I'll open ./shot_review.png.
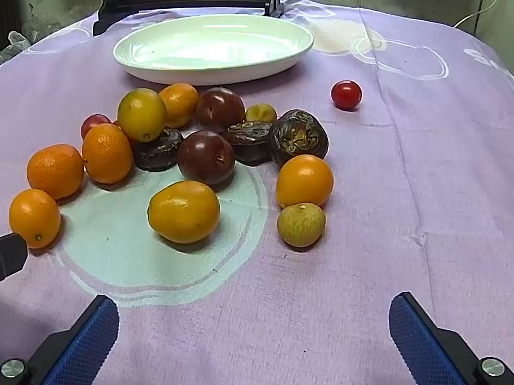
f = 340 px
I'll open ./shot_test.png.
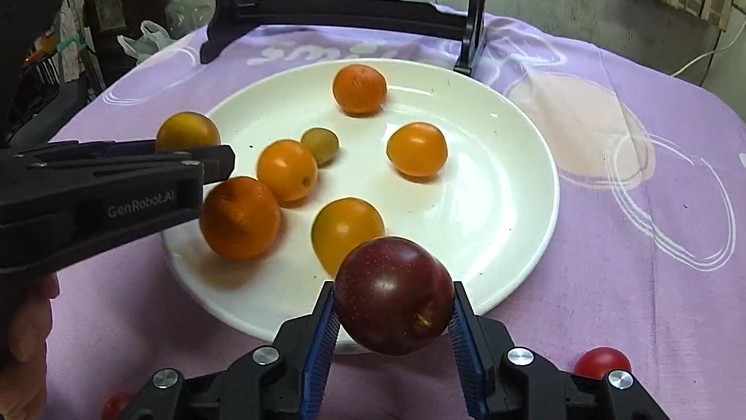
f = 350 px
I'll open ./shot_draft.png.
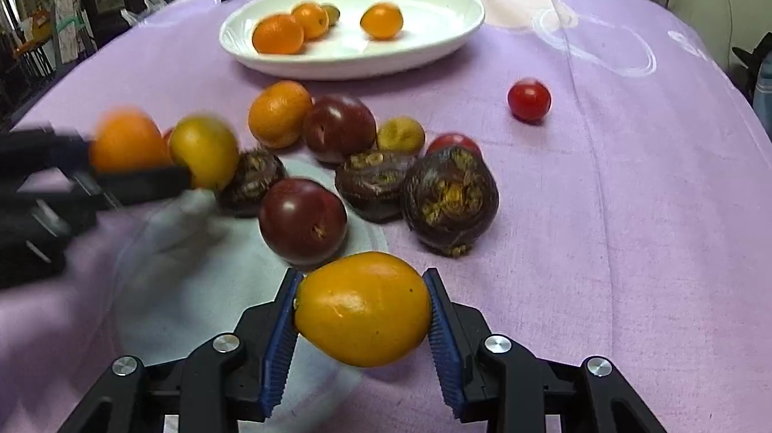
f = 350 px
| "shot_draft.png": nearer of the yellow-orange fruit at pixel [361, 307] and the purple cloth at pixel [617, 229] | The yellow-orange fruit. |
